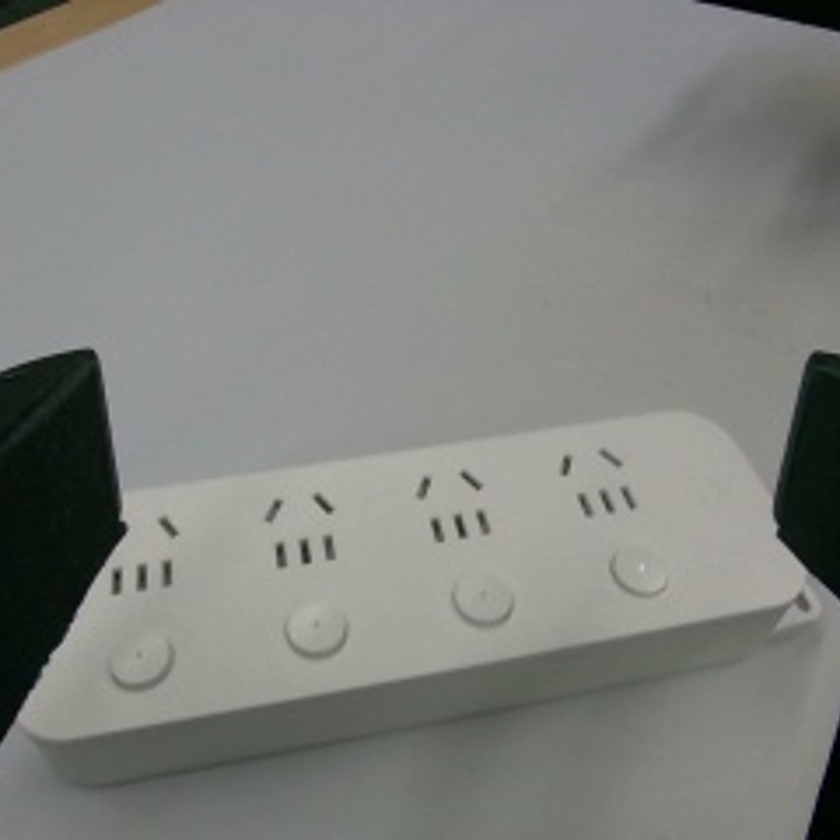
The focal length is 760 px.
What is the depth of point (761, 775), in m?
0.193
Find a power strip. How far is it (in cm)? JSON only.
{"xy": [344, 600], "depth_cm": 19.3}
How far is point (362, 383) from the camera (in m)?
0.287
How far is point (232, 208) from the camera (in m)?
0.365
